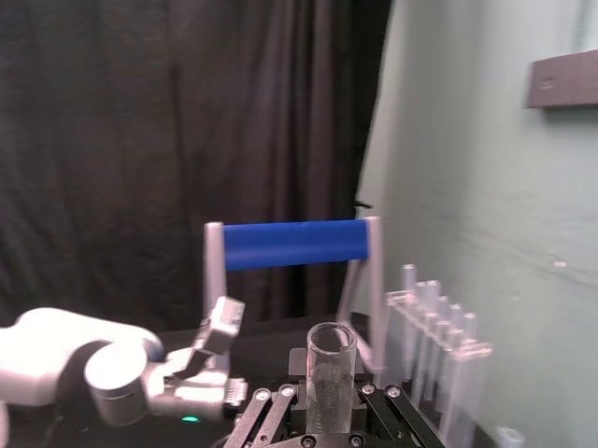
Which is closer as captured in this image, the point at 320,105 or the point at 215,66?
the point at 320,105

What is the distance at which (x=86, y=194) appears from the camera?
1.137 meters

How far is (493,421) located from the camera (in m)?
0.866

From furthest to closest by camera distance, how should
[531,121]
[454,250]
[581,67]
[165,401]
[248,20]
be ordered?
[248,20] > [454,250] > [531,121] > [581,67] > [165,401]

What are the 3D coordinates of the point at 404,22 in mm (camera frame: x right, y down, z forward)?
(315, -644, 1134)

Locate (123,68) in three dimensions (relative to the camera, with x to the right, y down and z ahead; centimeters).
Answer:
(-52.2, -47.2, 106.6)

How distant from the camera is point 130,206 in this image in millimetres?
1159

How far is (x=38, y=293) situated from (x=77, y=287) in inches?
4.86

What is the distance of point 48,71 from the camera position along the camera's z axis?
3.441 feet

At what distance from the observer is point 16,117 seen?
1.067 metres

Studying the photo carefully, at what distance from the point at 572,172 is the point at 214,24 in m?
0.986

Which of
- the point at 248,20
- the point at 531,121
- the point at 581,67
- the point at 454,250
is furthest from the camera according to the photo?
the point at 248,20

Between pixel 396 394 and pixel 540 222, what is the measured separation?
733 mm

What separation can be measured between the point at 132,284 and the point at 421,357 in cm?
100.7

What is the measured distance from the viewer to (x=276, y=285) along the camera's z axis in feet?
3.624

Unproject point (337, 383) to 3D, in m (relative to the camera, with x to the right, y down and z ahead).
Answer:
(0.013, 0.058, 0.139)

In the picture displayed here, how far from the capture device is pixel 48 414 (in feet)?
1.760

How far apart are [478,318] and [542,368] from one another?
0.181 metres

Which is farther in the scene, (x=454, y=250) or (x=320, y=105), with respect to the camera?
(x=454, y=250)

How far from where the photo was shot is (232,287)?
1209mm

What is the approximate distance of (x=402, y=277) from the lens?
3.983ft

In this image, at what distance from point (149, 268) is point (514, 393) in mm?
1080
